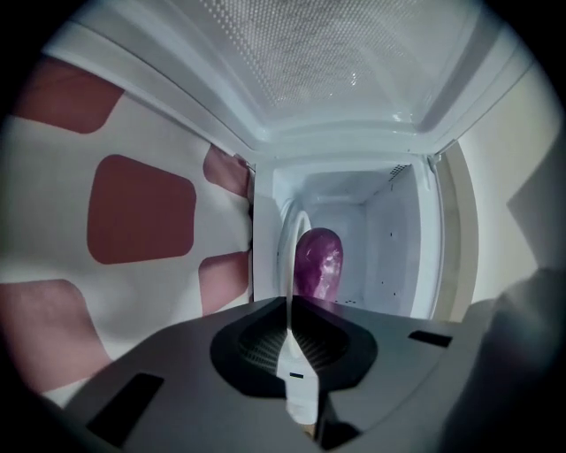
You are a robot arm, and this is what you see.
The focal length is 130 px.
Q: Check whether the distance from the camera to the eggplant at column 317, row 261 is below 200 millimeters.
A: yes
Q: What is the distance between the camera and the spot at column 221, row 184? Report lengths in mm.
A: 138 millimeters
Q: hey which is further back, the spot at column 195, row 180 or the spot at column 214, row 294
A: the spot at column 214, row 294
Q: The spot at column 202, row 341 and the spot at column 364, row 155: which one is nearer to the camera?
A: the spot at column 202, row 341
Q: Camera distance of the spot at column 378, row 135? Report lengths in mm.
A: 97 millimeters
